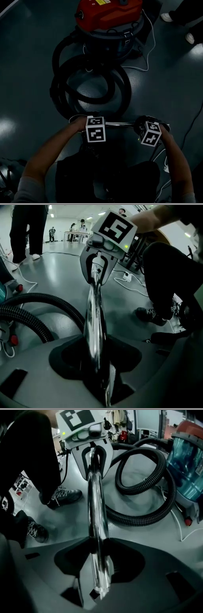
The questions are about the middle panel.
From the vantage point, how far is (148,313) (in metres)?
0.35

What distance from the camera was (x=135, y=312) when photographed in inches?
16.48

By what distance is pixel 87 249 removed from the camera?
0.407 feet

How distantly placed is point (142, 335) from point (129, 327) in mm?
114

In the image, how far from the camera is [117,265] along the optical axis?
847 millimetres

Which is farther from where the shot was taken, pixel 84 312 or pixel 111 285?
pixel 111 285

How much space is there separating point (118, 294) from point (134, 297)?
7.50 inches

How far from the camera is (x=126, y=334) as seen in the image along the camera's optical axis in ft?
0.99

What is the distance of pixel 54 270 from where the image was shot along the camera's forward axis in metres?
0.38

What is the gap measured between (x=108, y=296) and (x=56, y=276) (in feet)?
1.33

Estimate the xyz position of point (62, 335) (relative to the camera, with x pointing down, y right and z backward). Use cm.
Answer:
(11.7, -15.3, -20.0)

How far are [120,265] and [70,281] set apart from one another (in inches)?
36.69

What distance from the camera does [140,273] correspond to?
1124 mm

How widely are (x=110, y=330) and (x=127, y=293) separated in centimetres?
39.4

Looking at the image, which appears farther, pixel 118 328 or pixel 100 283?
pixel 118 328

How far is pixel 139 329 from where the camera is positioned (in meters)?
0.35

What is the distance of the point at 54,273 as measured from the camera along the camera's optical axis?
35.9 centimetres

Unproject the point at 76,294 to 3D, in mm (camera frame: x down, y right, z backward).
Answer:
(-71, -147, -329)

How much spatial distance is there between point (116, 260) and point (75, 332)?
28.9cm

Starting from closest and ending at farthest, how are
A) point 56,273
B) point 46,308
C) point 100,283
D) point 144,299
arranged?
point 100,283, point 46,308, point 56,273, point 144,299

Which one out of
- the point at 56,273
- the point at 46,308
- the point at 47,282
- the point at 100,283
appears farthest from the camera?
the point at 56,273

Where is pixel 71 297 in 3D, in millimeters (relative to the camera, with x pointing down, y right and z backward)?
(-47, -167, -304)

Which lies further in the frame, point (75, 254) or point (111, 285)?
point (75, 254)
